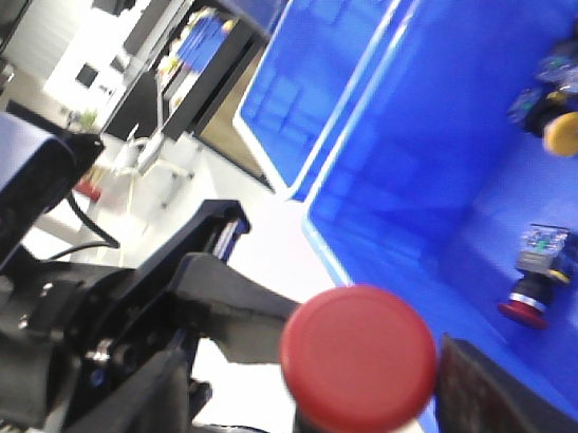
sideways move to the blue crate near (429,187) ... 12.5 cm to the right
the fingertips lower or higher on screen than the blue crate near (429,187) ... lower
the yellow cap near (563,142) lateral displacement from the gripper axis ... 21.9 cm to the right
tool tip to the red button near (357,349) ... 1.3 cm
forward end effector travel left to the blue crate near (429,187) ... 39.9 cm
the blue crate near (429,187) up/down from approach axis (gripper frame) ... 5.8 cm down
